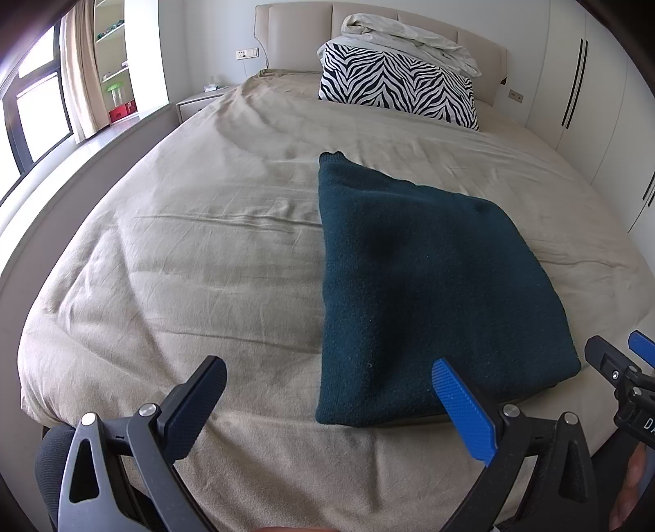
How far is the bed near (172, 262) from me, looking through this camera (mm)? Answer: 225
Roughly how far is the point at (355, 264) from the bed near (172, 262) in the actual scene (mm)? Answer: 187
I need the depth offset of the folded teal sweater near (426, 286) relative to the point at (396, 463), please. Answer in mm. Answer: 55
Work out how far the point at (355, 264) is from the camera's viewpoint. Answer in mm. Answer: 184
Note to self: check how much farther the point at (329, 119) is from the camera than the point at (371, 493). Answer in mm. Answer: 397
